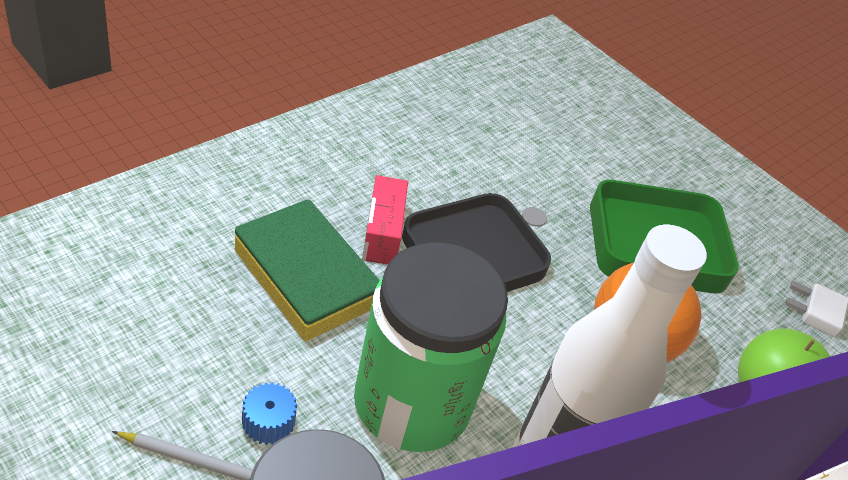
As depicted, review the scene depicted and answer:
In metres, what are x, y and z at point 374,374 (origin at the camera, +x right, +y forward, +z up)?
(-0.031, 0.551, -0.084)

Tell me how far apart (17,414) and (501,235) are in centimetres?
38.6

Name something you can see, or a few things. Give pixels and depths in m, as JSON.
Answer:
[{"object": "bottle", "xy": [618, 342], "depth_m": 0.462}, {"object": "tray", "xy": [484, 235], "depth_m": 0.737}]

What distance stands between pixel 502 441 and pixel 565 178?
0.947 ft

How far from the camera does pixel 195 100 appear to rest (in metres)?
2.158

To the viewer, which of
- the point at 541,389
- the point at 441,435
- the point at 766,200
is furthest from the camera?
the point at 766,200

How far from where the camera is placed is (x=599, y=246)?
74.1 centimetres

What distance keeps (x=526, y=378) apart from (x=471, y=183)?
0.671 feet

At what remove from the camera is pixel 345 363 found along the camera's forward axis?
2.068 ft

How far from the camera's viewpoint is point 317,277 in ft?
2.119

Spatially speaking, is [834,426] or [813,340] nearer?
[834,426]

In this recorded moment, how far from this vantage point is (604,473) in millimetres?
444

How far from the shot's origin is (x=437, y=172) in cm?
78.4

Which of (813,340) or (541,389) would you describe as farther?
(813,340)

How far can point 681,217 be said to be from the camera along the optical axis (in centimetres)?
79.4

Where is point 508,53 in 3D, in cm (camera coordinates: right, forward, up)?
(8.9, 92.9, 19.5)

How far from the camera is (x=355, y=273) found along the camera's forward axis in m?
0.654

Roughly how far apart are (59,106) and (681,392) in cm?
179.5
